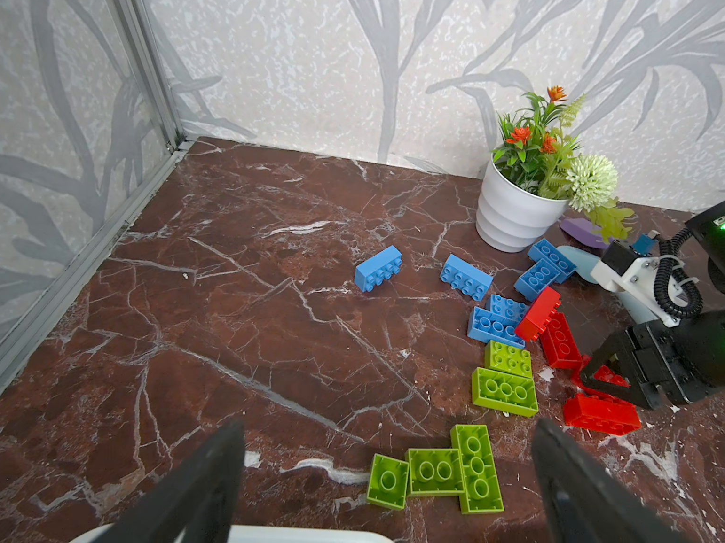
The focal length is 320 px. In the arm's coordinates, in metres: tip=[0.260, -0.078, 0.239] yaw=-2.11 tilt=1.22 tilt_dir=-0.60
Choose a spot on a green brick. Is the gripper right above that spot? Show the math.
Green brick: at (481, 499)
Going straight down, the gripper lands at: (336, 528)
Gap right in the picture ≈ 0.124 m
Gap up in the picture ≈ 0.018 m
Picture right, in the arm's axes = (cos(yaw), sin(yaw)) = (cos(-2.11), sin(-2.11)) = (-0.513, -0.858)
Picture up, in the arm's axes = (-sin(yaw), cos(yaw)) = (0.858, -0.513)
Move = gap right × picture right + gap up × picture up = 0.124 × (-0.513, -0.858) + 0.018 × (0.858, -0.513) = (-0.048, -0.116) m
New position = tip + move = (0.260, -0.078) + (-0.048, -0.116) = (0.212, -0.194) m
Length of the move = √((-0.048)² + (-0.116)²) = 0.126 m
Lined up (within 0.02 m)? 0.126 ≥ 0.02, so no
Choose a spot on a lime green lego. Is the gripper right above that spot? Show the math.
Lime green lego: at (509, 360)
Going straight down, the gripper lands at: (336, 528)
Gap right in the picture ≈ 0.180 m
Gap up in the picture ≈ 0.139 m
Picture right, in the arm's axes = (cos(yaw), sin(yaw)) = (cos(-2.11), sin(-2.11)) = (-0.513, -0.858)
Picture up, in the arm's axes = (-sin(yaw), cos(yaw)) = (0.858, -0.513)
Move = gap right × picture right + gap up × picture up = 0.180 × (-0.513, -0.858) + 0.139 × (0.858, -0.513) = (0.027, -0.226) m
New position = tip + move = (0.260, -0.078) + (0.027, -0.226) = (0.287, -0.304) m
Length of the move = √(0.027² + (-0.226)²) = 0.228 m
Lined up (within 0.02 m)? 0.228 ≥ 0.02, so no
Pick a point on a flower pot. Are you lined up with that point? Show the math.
Flower pot: at (516, 215)
Going straight down, the gripper lands at: (336, 528)
Gap right in the picture ≈ 0.210 m
Gap up in the picture ≈ 0.310 m
Picture right, in the arm's axes = (cos(yaw), sin(yaw)) = (cos(-2.11), sin(-2.11)) = (-0.513, -0.858)
Picture up, in the arm's axes = (-sin(yaw), cos(yaw)) = (0.858, -0.513)
Move = gap right × picture right + gap up × picture up = 0.210 × (-0.513, -0.858) + 0.310 × (0.858, -0.513) = (0.158, -0.339) m
New position = tip + move = (0.260, -0.078) + (0.158, -0.339) = (0.418, -0.417) m
Length of the move = √(0.158² + (-0.339)²) = 0.374 m
Lined up (within 0.02 m)? 0.374 ≥ 0.02, so no
